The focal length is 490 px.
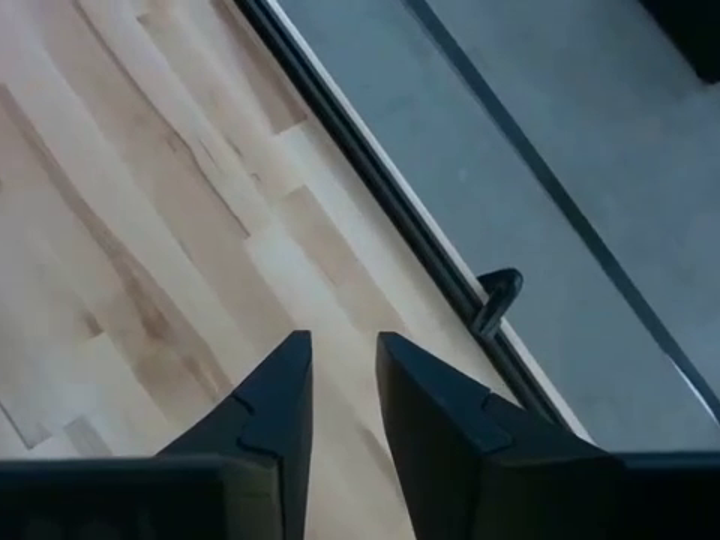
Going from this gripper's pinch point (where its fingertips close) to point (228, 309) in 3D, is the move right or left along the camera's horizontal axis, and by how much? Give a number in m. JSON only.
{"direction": "left", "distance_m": 0.112}

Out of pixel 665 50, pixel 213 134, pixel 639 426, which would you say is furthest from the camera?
pixel 665 50

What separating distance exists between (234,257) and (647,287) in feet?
5.755

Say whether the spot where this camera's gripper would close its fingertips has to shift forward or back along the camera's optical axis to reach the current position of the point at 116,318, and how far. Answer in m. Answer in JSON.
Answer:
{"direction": "forward", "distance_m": 0.264}

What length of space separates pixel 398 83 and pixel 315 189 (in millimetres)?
1268

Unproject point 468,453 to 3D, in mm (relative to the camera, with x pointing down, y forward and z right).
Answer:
(24, 67, 14)

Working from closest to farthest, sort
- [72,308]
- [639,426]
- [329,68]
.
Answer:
1. [72,308]
2. [329,68]
3. [639,426]

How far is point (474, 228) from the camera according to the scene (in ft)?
5.172

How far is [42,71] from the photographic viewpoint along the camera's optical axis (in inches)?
15.56

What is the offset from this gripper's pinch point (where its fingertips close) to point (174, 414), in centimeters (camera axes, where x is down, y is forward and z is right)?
(9.7, 26.6, -14.6)

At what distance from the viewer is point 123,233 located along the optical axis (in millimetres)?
391

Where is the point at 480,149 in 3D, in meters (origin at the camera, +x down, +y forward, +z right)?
(-0.400, 1.667, 0.394)

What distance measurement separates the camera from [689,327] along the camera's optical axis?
5.967 ft

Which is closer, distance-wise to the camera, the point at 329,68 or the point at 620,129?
the point at 329,68

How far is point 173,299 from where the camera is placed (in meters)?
0.395

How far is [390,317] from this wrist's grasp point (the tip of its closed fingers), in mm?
361

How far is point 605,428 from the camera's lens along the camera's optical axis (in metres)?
1.579

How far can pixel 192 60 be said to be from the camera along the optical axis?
45.1cm

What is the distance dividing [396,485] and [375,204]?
10.23 inches

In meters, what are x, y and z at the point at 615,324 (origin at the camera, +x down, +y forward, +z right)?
(0.180, 1.695, 0.834)

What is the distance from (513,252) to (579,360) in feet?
1.290

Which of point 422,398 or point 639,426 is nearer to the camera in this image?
point 422,398

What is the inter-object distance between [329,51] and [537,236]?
898mm

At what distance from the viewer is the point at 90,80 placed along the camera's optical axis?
41.0cm

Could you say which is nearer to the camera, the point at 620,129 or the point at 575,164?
the point at 575,164

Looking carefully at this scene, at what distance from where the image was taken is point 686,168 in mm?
2020

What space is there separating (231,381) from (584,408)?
144.8 centimetres
